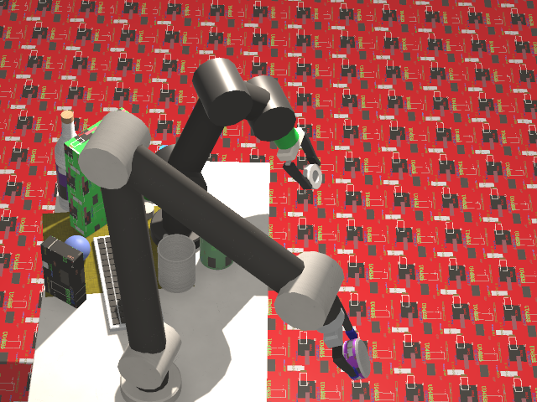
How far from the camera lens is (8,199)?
5.137 m

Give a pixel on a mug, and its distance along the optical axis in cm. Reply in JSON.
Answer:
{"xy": [176, 263], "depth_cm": 386.0}

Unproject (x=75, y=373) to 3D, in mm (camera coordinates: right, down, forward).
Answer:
(-444, 398, 3757)

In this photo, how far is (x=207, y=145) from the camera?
3833mm

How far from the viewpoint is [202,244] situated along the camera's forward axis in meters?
3.947

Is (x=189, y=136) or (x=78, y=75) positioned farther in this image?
(x=78, y=75)

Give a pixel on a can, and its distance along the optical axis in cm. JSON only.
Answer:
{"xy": [357, 357], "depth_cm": 336.6}

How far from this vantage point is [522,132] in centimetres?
542.5

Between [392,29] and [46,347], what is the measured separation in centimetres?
239.1

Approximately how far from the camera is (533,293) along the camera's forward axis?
16.164ft

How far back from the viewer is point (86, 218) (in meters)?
4.007

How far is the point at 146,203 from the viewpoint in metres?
4.113

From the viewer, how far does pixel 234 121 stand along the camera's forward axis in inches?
148.87

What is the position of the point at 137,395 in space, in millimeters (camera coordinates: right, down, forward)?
(-296, 440, 3673)

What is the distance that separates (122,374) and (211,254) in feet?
1.469

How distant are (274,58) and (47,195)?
1000 millimetres

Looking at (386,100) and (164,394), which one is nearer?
(164,394)

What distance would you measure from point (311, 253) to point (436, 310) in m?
1.720

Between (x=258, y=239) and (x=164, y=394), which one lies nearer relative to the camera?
(x=258, y=239)
